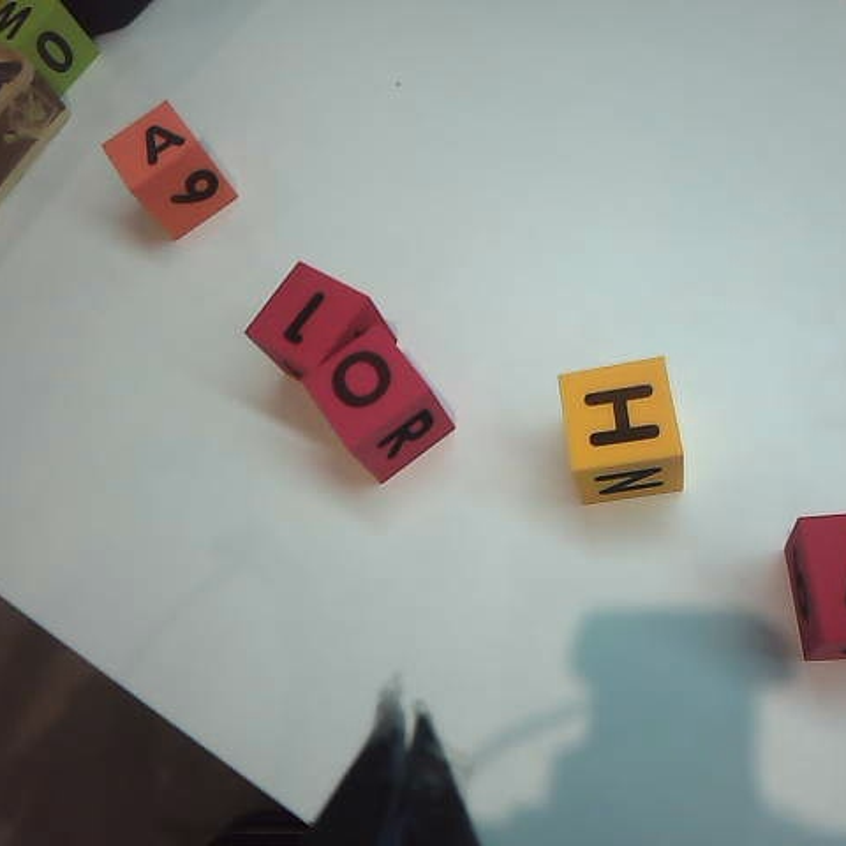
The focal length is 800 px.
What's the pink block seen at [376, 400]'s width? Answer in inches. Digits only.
1.9
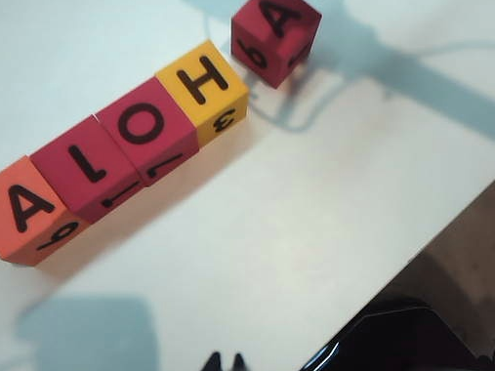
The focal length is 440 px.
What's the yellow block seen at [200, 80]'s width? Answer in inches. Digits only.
1.7
